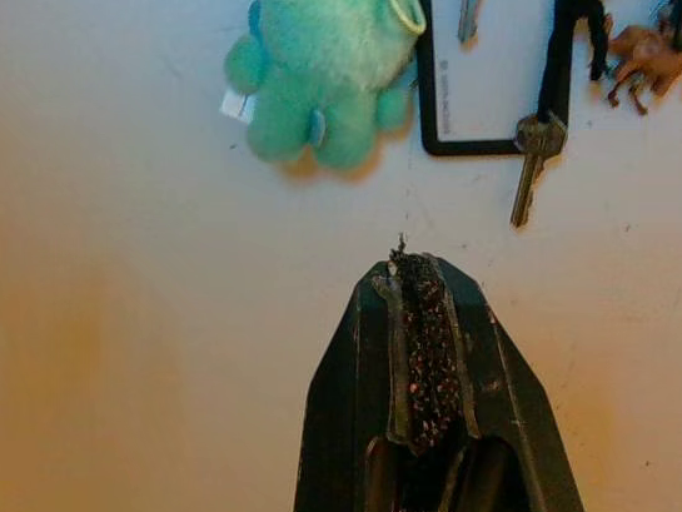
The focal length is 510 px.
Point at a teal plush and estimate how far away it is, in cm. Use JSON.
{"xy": [322, 56], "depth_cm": 20.8}
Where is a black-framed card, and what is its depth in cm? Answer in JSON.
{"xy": [501, 51], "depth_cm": 22.6}
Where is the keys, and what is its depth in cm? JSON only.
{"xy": [529, 167], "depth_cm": 23.7}
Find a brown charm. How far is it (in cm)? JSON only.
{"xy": [640, 56], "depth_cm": 20.9}
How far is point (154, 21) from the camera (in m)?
0.27
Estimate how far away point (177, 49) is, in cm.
27.1
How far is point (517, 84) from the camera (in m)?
0.23
